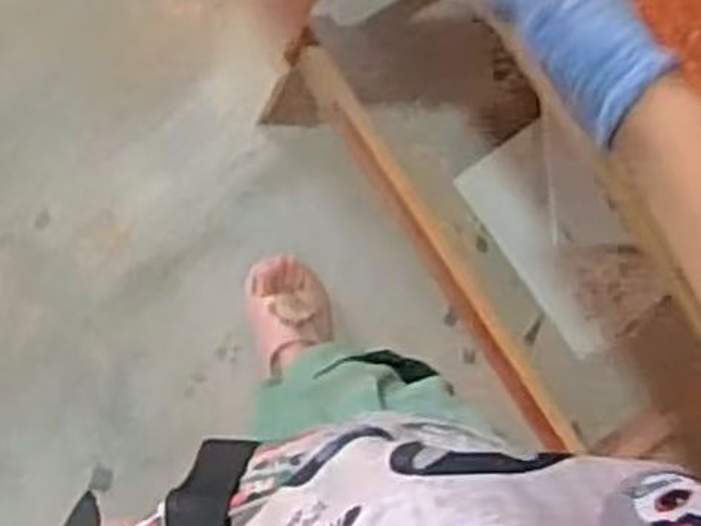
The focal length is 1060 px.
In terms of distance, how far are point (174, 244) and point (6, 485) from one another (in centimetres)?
33.7

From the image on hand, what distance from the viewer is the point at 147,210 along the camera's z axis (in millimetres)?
1284

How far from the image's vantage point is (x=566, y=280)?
130.7cm

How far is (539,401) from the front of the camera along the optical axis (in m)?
1.135

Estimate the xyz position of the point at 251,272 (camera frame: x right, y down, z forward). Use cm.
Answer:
(-11.7, 1.1, 126.0)

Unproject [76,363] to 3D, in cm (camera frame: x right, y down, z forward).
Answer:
(-32.2, 11.8, 125.7)

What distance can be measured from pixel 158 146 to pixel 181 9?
0.175 meters

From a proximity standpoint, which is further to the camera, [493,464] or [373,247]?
[373,247]

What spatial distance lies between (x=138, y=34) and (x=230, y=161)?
203 millimetres

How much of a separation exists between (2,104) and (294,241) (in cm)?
39.2

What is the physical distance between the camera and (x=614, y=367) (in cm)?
130.2

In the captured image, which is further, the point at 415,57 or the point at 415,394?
the point at 415,57

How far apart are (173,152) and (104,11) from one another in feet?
0.664

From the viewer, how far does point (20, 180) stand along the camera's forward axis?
1.278 metres

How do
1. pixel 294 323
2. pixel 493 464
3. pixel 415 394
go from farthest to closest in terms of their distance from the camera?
pixel 294 323 → pixel 415 394 → pixel 493 464

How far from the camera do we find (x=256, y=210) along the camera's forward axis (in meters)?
1.274

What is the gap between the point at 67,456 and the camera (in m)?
1.251

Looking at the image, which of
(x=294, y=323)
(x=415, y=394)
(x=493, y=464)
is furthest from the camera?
(x=294, y=323)

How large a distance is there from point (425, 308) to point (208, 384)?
11.18 inches

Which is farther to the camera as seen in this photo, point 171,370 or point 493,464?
point 171,370

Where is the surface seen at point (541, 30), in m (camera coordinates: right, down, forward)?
(0.084, -0.102, 0.458)

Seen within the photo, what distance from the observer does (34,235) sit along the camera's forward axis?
1.272m

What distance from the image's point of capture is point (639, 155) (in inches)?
18.34
